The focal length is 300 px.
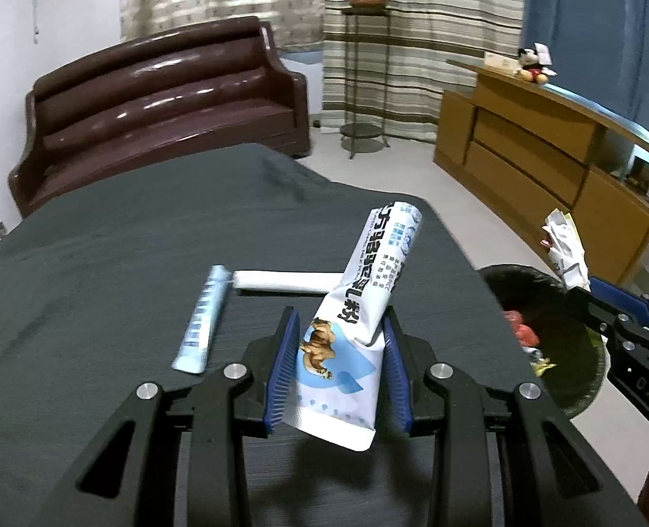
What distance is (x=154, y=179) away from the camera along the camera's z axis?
1.354 feet

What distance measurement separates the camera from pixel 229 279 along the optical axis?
229 mm

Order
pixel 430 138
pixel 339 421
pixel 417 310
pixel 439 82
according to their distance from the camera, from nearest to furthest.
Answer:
1. pixel 339 421
2. pixel 417 310
3. pixel 439 82
4. pixel 430 138

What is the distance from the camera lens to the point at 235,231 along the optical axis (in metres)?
0.282

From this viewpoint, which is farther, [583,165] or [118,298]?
[583,165]

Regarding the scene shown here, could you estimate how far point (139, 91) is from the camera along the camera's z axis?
4.628 feet

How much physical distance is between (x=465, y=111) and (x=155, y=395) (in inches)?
63.20

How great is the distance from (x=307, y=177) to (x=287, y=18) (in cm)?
199.3

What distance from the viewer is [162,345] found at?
18.9 centimetres

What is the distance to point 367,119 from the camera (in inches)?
74.80

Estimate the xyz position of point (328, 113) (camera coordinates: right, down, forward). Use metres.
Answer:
(0.019, -1.121, 2.030)

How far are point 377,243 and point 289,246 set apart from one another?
15.8 cm

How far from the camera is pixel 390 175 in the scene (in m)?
1.576

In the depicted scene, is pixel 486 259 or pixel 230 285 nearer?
pixel 230 285

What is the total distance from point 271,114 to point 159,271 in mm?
1505

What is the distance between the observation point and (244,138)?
1503mm

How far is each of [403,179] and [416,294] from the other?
1.452 m

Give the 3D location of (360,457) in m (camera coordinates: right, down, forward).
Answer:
(0.018, 0.107, 0.137)

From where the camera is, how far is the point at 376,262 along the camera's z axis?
0.112 meters

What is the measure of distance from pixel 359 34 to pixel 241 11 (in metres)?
0.875

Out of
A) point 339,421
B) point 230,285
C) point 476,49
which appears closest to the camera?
point 339,421

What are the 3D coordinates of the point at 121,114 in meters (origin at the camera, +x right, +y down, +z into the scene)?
(-1.304, -0.898, 1.373)

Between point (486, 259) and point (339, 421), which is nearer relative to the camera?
point (339, 421)
